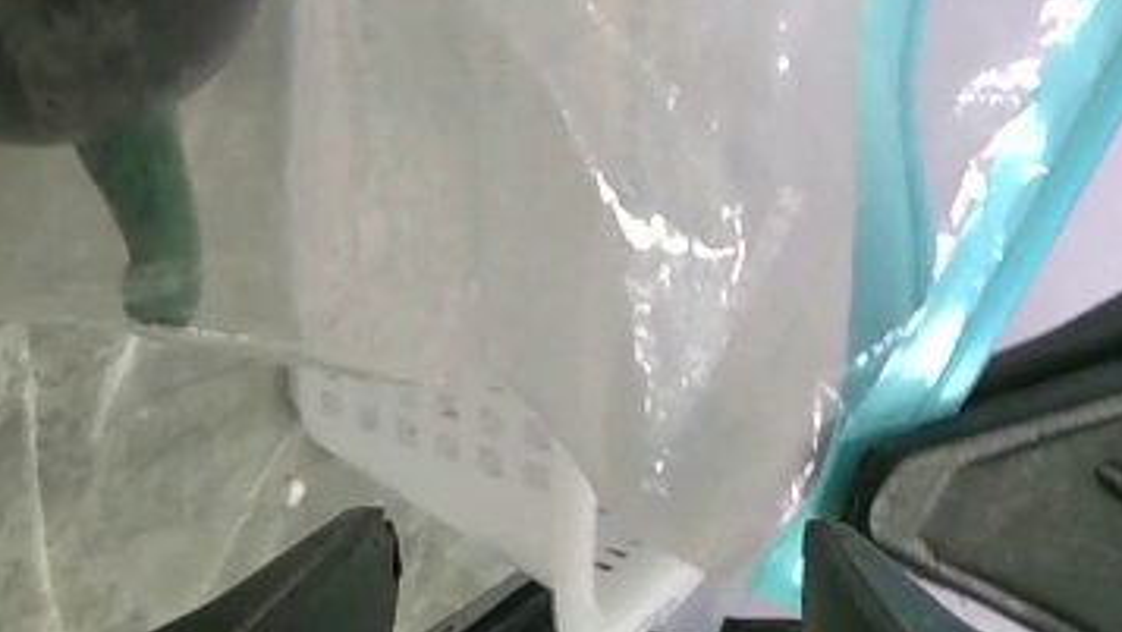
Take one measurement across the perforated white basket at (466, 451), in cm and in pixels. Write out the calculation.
True span: about 9.6 cm
Opposite edges: (374, 381), (653, 625)
Span in the image = sqrt((653 - 374)^2 + (625 - 381)^2) = 371 px
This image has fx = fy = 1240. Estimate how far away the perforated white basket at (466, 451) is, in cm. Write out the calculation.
Distance = focal length * true span / span in the image = 1240 * 9.6 / 371 = 32.1 cm
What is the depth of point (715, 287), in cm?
14.7
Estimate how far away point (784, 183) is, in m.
0.143
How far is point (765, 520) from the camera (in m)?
0.154
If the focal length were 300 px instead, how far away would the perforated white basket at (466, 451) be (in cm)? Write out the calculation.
Distance = focal length * true span / span in the image = 300 * 9.6 / 371 = 7.8 cm
